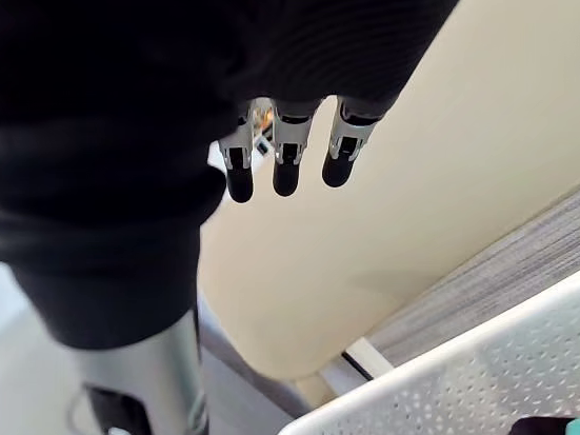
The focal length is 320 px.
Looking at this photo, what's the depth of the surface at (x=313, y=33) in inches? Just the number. 2.1
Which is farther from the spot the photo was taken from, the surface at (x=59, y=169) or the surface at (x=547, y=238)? surface at (x=547, y=238)
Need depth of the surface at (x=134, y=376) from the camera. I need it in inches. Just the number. 2.7
